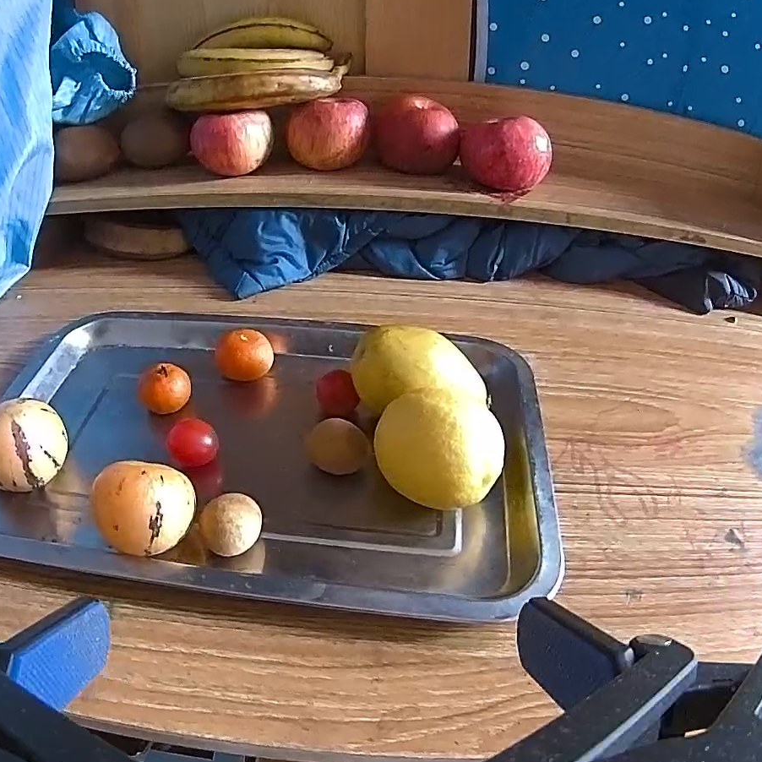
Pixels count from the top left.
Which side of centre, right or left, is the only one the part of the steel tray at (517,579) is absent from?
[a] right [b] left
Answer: b
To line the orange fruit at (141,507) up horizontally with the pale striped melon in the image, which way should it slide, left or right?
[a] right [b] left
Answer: b
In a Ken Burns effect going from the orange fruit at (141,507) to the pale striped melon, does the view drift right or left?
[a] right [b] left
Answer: b
